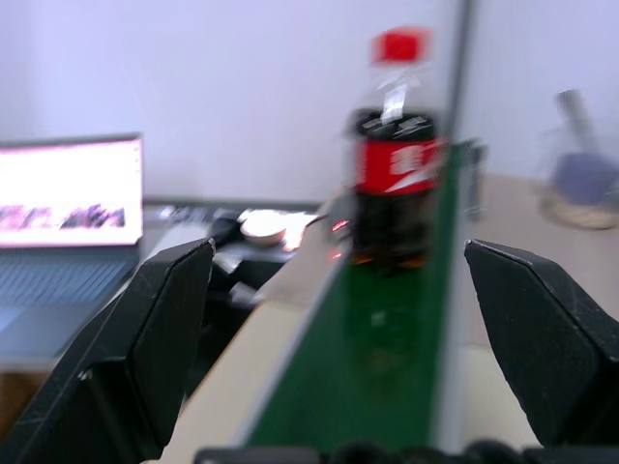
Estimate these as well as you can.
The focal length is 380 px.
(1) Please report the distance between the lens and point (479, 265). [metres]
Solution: approximately 0.101 m
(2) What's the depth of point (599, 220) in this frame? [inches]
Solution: approximately 17.7 in
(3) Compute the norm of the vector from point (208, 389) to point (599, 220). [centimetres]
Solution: approximately 48.0 cm
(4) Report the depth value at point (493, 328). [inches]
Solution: approximately 3.6 in
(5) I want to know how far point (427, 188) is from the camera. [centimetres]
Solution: approximately 25.1 cm
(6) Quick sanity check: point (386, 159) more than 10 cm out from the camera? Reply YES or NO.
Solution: YES
